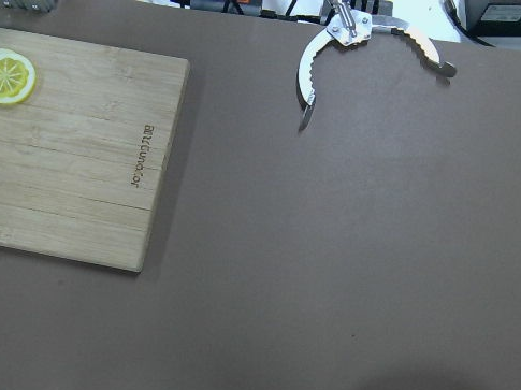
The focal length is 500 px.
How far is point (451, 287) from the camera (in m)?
0.512
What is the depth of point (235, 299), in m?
0.513
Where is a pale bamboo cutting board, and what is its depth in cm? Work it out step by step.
Pixel: (51, 182)
Endpoints: (18, 248), (55, 38)
Apparent span = √((55 − 18)² + (248 − 38)²) = 213 px
Real span ≈ 23.9 cm
Depth = focal length × real span ÷ apparent span = 500 × 23.9 ÷ 213 = 56.1 cm
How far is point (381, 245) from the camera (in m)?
0.521
